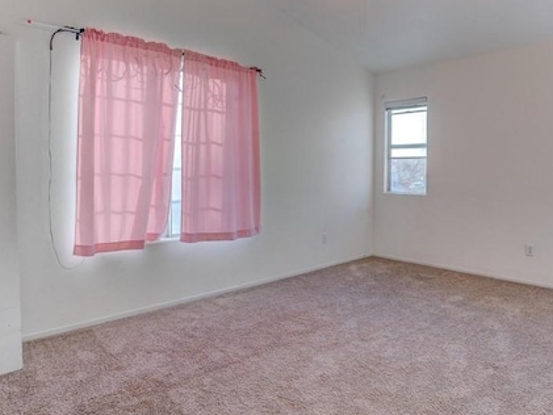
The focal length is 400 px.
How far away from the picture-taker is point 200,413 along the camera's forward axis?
6.81 ft

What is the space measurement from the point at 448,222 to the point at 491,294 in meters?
1.14

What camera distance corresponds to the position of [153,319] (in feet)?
11.0

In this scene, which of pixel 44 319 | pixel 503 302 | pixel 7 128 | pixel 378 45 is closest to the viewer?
pixel 7 128

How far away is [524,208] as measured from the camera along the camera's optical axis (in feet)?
13.8

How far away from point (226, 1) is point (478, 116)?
307 cm

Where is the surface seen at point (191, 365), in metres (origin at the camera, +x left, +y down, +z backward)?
(0.54, 0.99, -2.57)

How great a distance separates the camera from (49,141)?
9.54 feet

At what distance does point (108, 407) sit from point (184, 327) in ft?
3.49

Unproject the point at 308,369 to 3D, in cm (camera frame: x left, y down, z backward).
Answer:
(-20, 100, -250)

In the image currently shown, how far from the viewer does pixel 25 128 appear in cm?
281

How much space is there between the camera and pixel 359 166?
17.5ft

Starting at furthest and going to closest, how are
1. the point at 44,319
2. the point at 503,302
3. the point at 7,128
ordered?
the point at 503,302 > the point at 44,319 > the point at 7,128

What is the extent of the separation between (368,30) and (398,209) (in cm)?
234

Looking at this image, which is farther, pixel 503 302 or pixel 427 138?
pixel 427 138

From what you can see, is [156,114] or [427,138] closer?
[156,114]

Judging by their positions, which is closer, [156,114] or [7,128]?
[7,128]

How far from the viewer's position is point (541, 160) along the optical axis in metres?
4.04

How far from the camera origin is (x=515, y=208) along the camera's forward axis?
427 cm

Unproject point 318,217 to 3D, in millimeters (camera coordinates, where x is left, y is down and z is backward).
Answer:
(-519, 112, -4844)

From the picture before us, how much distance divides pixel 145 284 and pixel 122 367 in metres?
0.99

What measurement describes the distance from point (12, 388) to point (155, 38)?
2707 millimetres

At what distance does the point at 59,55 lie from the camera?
2916mm
